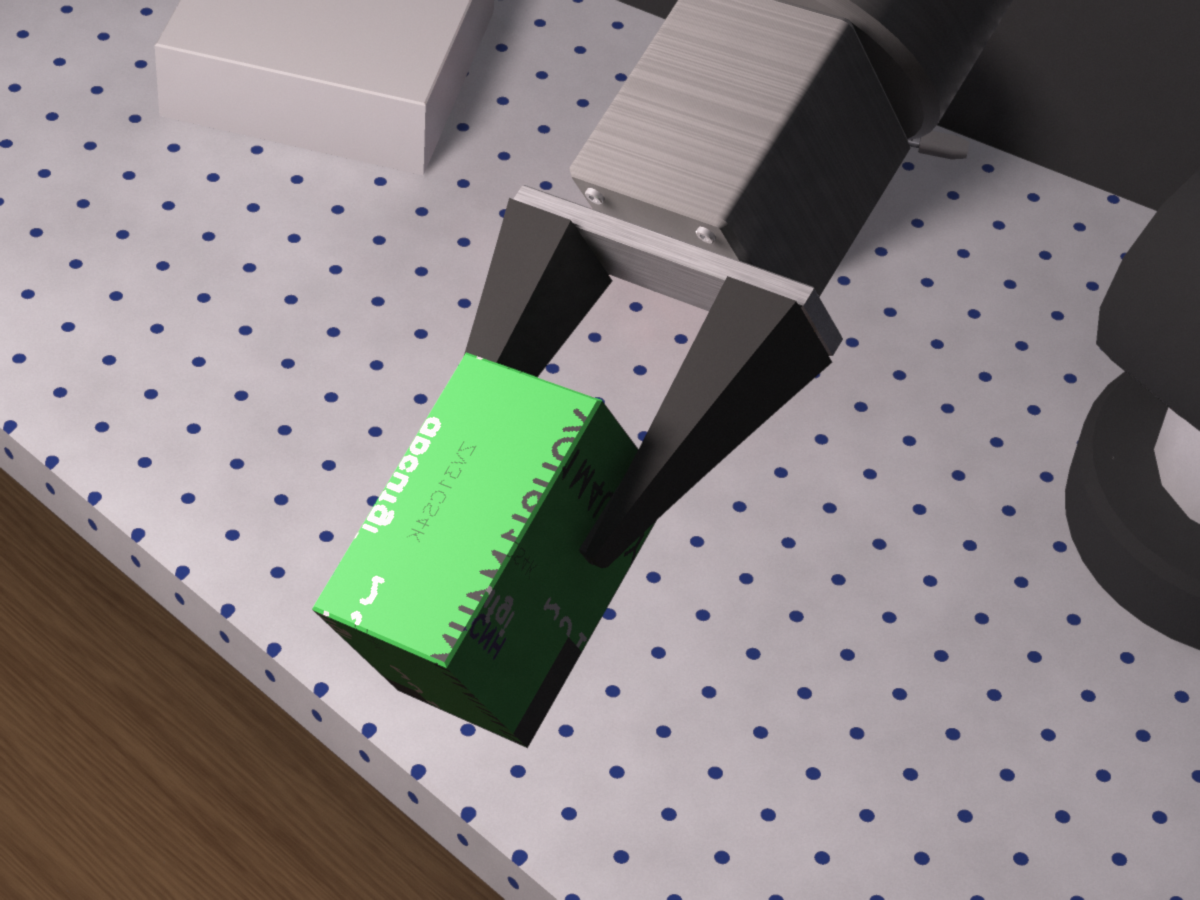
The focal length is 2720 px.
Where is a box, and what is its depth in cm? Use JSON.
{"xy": [487, 550], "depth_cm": 62.1}
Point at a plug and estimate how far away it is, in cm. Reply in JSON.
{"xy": [941, 145], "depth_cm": 114.1}
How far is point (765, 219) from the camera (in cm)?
65.1
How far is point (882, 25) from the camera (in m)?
0.655
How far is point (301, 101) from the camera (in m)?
1.100
